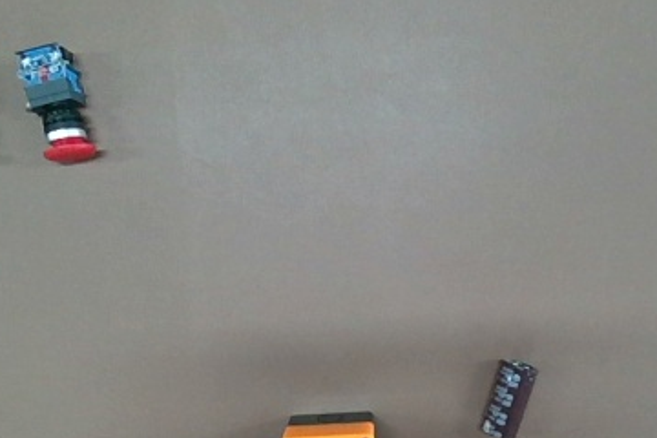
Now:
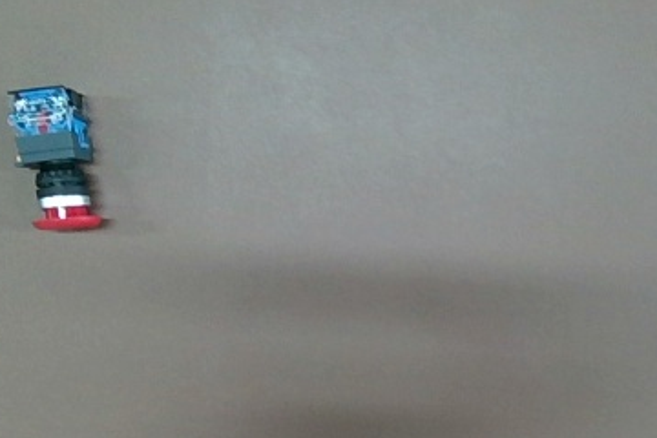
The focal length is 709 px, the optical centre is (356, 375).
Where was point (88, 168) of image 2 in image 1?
[82, 111]
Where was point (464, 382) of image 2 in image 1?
[398, 251]
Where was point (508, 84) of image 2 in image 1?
[399, 5]
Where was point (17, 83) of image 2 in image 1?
[22, 46]
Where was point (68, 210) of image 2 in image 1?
[69, 140]
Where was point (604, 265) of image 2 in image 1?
[497, 141]
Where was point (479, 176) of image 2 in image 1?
[386, 80]
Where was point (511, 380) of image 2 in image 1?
[436, 245]
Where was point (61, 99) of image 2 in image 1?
[56, 54]
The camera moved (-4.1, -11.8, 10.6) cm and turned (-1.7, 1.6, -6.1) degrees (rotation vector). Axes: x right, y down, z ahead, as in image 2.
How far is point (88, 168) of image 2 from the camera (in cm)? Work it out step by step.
Same point in image 1: (82, 111)
Lens distortion: small
With the camera's turn undone = (82, 111) rotated by (1.7, -1.6, 6.1) degrees = (87, 54)
Disparity in y = 54 - 168 = -114 px
Pixels from centre = 54 - 375 = -321 px
Depth = (focal length * move down - pixels from centre * move ahead) / disparity = (709 * (-11.8) - (-321) * 10.6) / (-114) = (-8366.2 - (-3402.6)) / (-114) = -4963.6 / (-114) = 43.5 cm
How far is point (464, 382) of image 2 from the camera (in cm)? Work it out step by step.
Same point in image 1: (398, 251)
Lens distortion: small
With the camera's turn undone = (398, 251) rotated by (1.7, -1.6, 6.1) degrees = (392, 234)
Disparity in y = 234 - 382 = -148 px
Pixels from centre = 234 - 375 = -141 px
Depth = (focal length * move down - pixels from centre * move ahead) / disparity = (709 * (-11.8) - (-141) * 10.6) / (-148) = (-8366.2 - (-1494.6)) / (-148) = -6871.6 / (-148) = 46.4 cm
